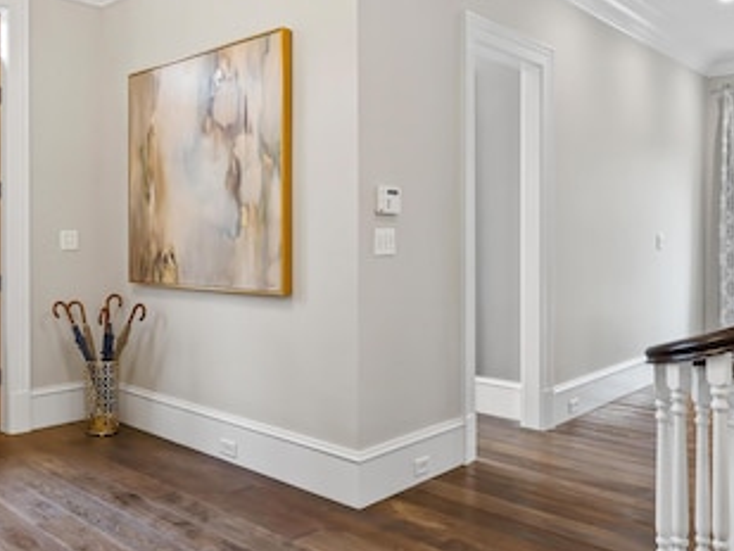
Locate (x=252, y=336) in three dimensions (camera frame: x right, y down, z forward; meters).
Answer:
(-0.61, 0.32, 3.65)

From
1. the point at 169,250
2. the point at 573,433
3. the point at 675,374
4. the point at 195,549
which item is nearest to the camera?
the point at 675,374

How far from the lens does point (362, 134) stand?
3.22 metres

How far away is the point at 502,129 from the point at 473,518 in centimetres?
278

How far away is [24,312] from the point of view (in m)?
3.97

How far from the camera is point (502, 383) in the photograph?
5069mm

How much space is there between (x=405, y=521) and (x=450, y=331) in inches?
42.6

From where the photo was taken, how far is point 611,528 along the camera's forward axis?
3293 millimetres

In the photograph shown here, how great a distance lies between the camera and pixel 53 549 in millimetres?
2582

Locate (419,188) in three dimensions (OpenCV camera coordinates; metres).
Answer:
(0.24, -0.44, 3.62)

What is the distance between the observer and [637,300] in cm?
610

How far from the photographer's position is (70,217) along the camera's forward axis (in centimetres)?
424

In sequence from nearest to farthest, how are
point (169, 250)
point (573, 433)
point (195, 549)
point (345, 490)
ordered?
point (195, 549)
point (345, 490)
point (169, 250)
point (573, 433)

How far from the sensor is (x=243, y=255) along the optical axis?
3.57 meters

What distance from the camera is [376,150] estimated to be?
10.9 ft

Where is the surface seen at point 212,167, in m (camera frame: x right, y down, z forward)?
(-0.84, -0.59, 3.68)

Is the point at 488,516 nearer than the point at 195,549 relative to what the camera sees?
No

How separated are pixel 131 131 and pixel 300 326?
69.2 inches

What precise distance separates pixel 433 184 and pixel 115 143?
207 centimetres

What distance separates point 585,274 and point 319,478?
2.70 meters

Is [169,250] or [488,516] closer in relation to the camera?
[488,516]

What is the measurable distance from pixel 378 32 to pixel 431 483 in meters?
2.23
